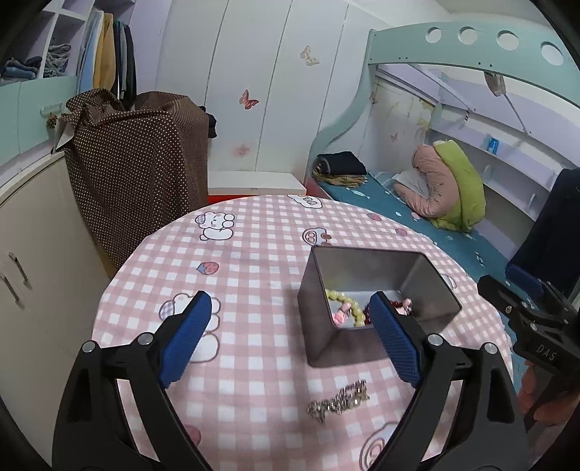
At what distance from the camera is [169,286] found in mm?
214

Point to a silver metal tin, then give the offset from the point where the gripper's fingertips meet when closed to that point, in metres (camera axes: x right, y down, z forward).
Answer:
[428,286], offset (0.158, 0.027, 0.083)

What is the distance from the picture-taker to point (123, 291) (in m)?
0.189

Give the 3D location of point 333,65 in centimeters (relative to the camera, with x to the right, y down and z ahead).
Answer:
(29.7, -114.7, 119.1)

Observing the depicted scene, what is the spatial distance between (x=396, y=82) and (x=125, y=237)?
6.586ft

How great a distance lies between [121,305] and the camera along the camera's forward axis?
0.570ft

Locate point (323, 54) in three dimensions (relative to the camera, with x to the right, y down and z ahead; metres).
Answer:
(0.223, -1.201, 1.127)

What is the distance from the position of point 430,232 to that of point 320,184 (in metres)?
0.761

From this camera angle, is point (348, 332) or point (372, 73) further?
point (372, 73)

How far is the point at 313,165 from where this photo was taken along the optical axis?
1532 mm

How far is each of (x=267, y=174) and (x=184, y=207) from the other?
883 millimetres

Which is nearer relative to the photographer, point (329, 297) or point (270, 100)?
point (329, 297)

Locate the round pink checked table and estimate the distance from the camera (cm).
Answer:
[254, 254], 28.9 cm

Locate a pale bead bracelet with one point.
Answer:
(348, 304)

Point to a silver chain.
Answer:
(339, 397)

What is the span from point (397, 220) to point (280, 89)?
1.088 m

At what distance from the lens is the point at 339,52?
44.68 inches

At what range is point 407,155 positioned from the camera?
1.758 m

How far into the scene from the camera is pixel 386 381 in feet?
0.526

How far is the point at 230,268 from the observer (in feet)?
0.848

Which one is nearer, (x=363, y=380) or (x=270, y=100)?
(x=363, y=380)
